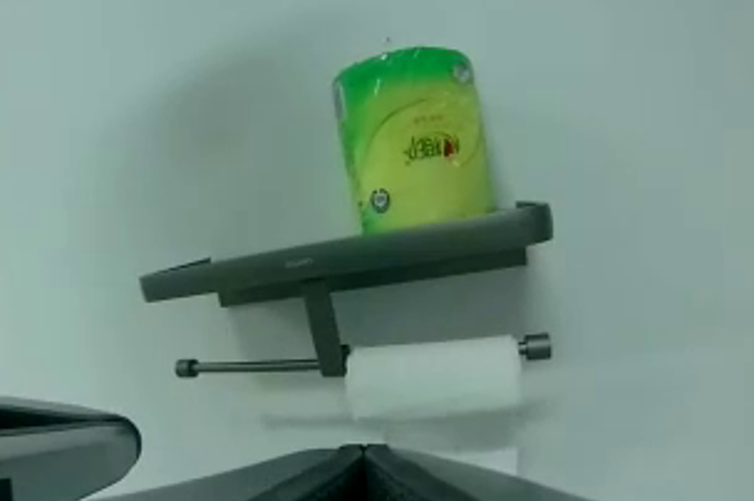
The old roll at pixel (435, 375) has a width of 4.6 cm.
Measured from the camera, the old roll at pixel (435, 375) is 21.5 cm away.
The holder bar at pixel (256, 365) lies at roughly 26.7 cm from the camera.
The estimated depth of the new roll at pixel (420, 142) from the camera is 20.1 cm.
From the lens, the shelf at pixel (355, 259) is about 21.1 cm away.
